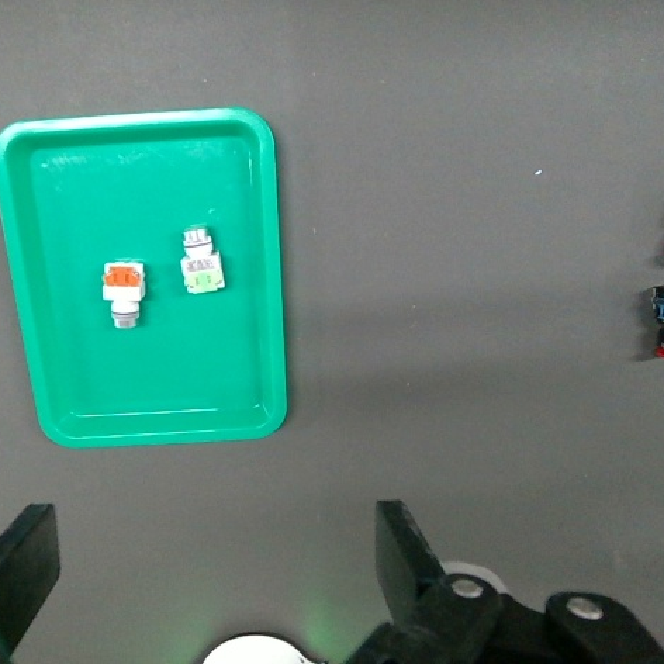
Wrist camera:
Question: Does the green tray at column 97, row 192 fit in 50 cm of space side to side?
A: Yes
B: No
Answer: A

